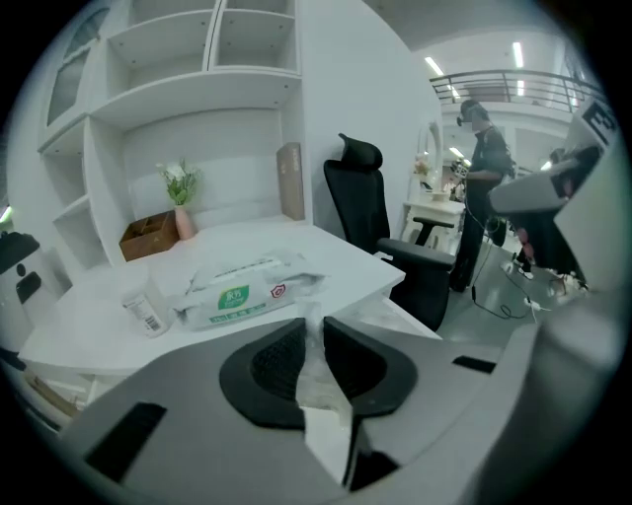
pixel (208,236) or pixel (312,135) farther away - pixel (312,135)
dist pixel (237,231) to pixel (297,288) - 0.407 metres
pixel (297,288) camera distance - 0.182 metres
